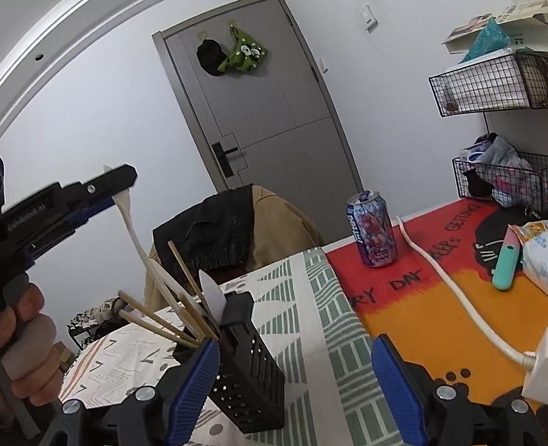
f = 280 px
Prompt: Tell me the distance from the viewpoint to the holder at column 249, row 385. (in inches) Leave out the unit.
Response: 7.7

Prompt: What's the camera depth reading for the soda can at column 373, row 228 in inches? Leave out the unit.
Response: 15.6

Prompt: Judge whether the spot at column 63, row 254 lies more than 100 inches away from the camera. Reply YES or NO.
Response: NO

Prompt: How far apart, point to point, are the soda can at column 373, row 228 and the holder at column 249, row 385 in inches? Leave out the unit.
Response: 11.5

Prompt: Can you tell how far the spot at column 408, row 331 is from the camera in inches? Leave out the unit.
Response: 10.7

